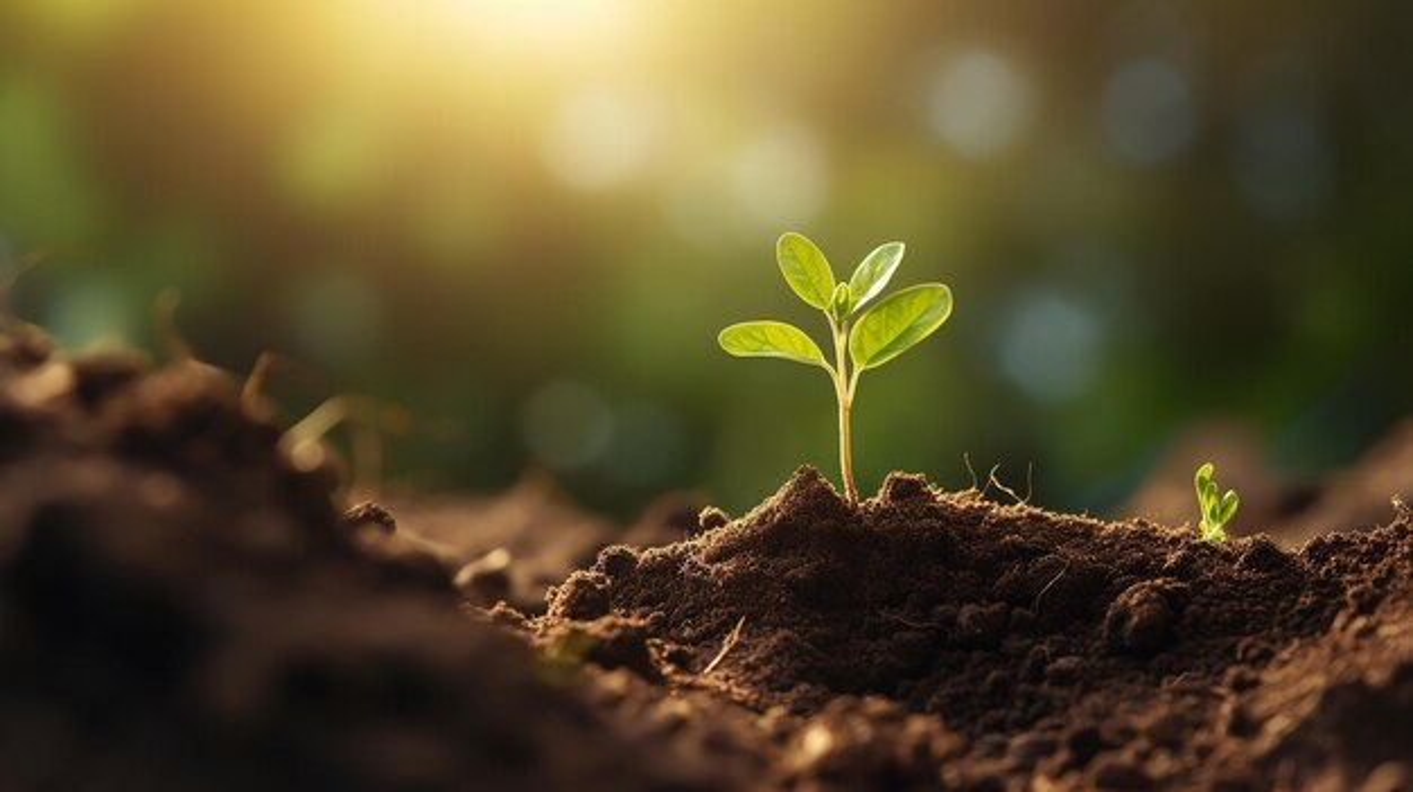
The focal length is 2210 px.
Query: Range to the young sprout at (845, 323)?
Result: Around 514 mm
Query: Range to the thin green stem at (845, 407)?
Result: Around 510 mm
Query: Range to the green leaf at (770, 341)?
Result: Around 512 mm
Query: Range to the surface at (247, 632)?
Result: Around 363 mm
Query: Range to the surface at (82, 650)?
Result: Around 364 mm
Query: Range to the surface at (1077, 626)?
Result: Around 482 mm
